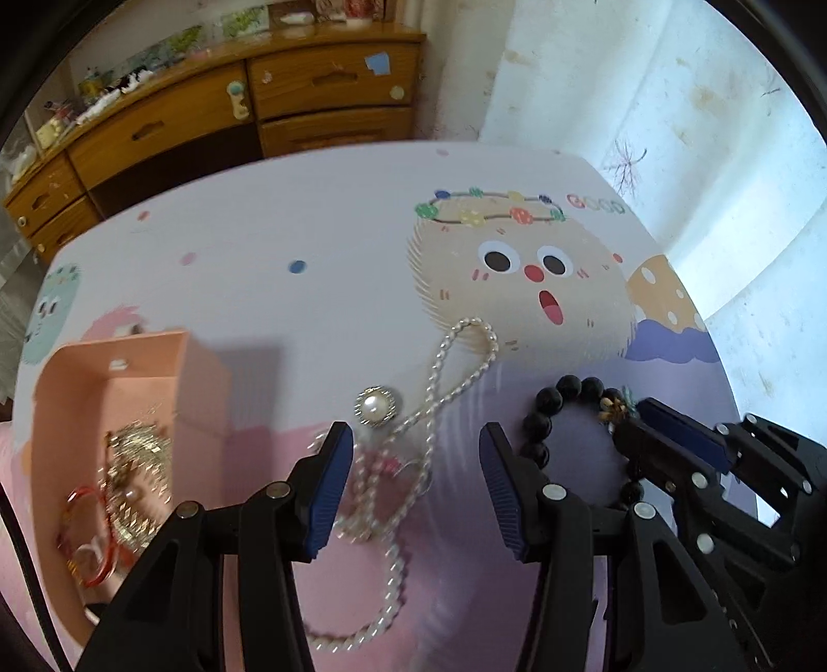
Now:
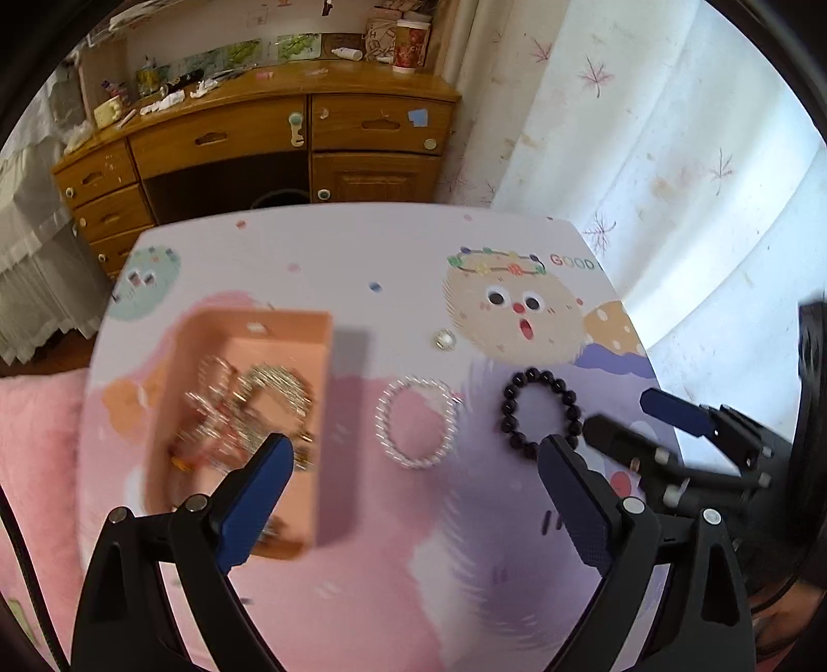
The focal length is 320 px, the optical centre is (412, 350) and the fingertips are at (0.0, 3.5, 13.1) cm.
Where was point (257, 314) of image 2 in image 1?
[116, 344]
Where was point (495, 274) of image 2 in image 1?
[491, 225]
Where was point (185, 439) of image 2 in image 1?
[70, 528]
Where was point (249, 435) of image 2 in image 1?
[127, 528]
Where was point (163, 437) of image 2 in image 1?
[49, 527]
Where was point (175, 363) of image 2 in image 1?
[40, 431]
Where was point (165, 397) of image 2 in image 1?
[34, 475]
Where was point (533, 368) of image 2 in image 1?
[568, 376]
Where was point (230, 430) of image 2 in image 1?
[110, 521]
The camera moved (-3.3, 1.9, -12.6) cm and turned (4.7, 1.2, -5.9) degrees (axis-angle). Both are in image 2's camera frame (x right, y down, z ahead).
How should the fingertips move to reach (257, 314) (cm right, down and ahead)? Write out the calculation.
Match in image 1: (116, 344)
Lens distortion: too large to triangulate
Depth by eye ≈ 22.7 cm
Right of the camera ≈ -12.1 cm
Down from the camera ≈ -2.9 cm
Offset = (right, down, depth) - fingertips = (-12.1, -2.9, 22.7) - (0.0, 3.5, 13.1) = (-12.1, -6.4, 9.6) cm
Between the fingers? no
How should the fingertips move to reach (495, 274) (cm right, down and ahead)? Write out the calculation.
Match in image 1: (491, 225)
Lens distortion: too large to triangulate
Depth by eye ≈ 35.0 cm
Right of the camera ≈ 9.5 cm
Down from the camera ≈ -8.7 cm
Offset = (right, down, depth) - fingertips = (9.5, -8.7, 35.0) - (0.0, 3.5, 13.1) = (9.5, -12.2, 21.9) cm
Between the fingers? no
